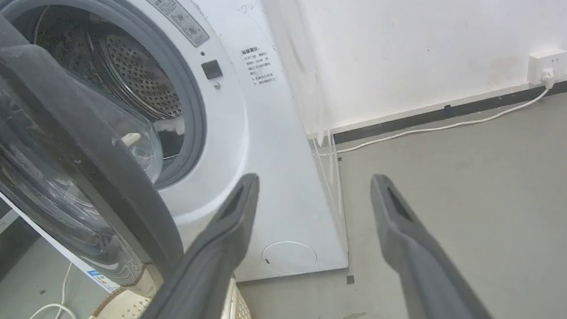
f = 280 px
Depth of the washing machine at <262, 152> from the viewer? Give it in cm. Leave out the unit.
43.1

Depth of the spot at pixel <112, 299> from the viewer? Give it in cm. Leave out the unit.
56.8

Depth of the spot at pixel <403, 137> from the viewer? Give it in cm. Leave out the unit.
93.4

